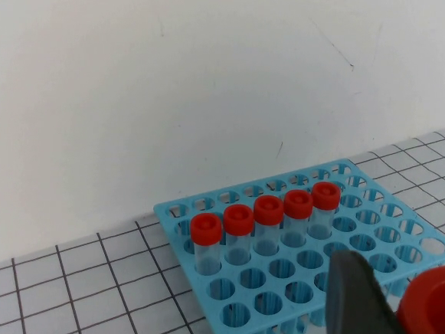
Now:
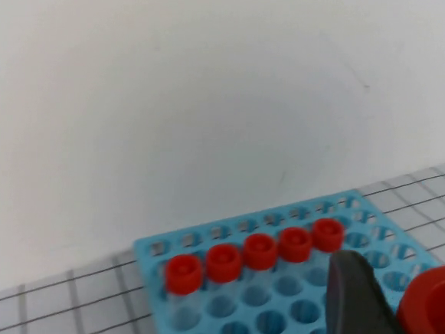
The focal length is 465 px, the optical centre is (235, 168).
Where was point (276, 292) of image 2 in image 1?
[283, 244]
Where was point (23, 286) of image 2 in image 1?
[57, 247]
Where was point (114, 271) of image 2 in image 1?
[138, 232]
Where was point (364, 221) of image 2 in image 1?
[356, 186]
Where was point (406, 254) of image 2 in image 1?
[395, 213]
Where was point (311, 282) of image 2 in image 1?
[313, 236]
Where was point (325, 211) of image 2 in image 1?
[321, 178]
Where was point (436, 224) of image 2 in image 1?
[421, 188]
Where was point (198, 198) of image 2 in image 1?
[209, 167]
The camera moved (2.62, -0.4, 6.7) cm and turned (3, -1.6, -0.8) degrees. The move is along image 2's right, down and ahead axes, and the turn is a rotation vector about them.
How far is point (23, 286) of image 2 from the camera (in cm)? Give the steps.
In image 1: (57, 247)
Lens distortion: small
Without the rotation = (57, 247) rotated by (-3, 1.6, 0.8) degrees = (69, 269)
Disparity in x = 69 - 23 = 46 px
Pixels from centre = 69 - 235 = -166 px
Depth = (focal length * move right - pixels from centre * move ahead) / disparity = (465 * 2.62 - (-166) * 6.7) / 46 = (1218.3 - (-1112.2)) / 46 = 2330.5 / 46 = 50.7 cm
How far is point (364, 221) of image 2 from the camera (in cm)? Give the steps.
In image 1: (356, 186)
Lens distortion: small
Without the rotation = (356, 186) rotated by (-3, 1.6, 0.8) degrees = (370, 212)
Disparity in y = 212 - 221 = -9 px, too small to triangulate
Depth by eye: about 53.9 cm
